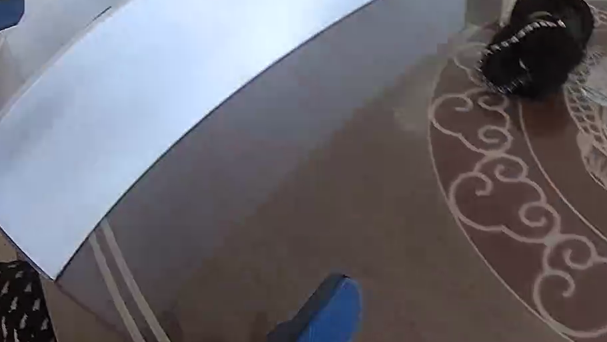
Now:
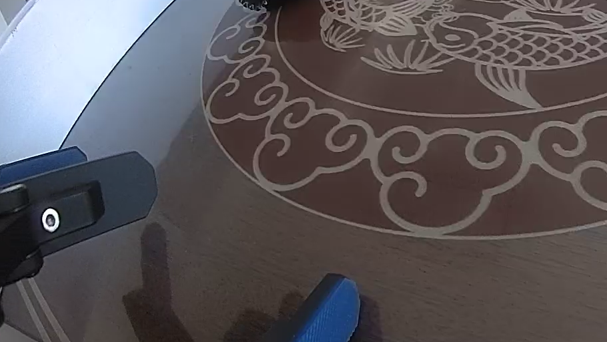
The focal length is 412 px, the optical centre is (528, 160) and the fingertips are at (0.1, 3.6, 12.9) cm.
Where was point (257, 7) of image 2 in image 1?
[497, 88]
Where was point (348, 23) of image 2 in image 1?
out of view
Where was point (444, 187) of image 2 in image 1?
out of view
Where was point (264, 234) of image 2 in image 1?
out of view
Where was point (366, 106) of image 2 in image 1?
out of view
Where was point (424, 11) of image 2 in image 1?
out of view
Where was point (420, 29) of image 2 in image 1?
out of view
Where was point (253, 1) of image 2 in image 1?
[493, 81]
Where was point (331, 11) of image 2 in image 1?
[585, 131]
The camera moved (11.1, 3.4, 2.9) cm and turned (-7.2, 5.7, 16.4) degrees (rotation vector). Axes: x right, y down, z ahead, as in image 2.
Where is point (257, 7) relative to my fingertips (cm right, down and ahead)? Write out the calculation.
Same point in image 1: (497, 88)
Lens distortion: too large to triangulate
Depth ~ 20.4 cm
Right of the camera ~ -17.0 cm
Down from the camera ~ -9.6 cm
From the fingertips = (right, down, depth) - fingertips = (-17.0, -9.6, 20.4) - (0.1, 3.6, 12.9) = (-17.1, -13.2, 7.5) cm
Between the fingers? no
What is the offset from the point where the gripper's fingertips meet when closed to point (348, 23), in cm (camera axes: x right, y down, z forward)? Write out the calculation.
Same point in image 1: out of view, so can't triangulate
Depth ~ 19.4 cm
Right of the camera ~ -9.5 cm
Down from the camera ~ -7.2 cm
From the fingertips = (right, down, depth) - fingertips = (-9.5, -7.2, 19.4) - (0.1, 3.6, 12.9) = (-9.6, -10.8, 6.5) cm
Between the fingers? no
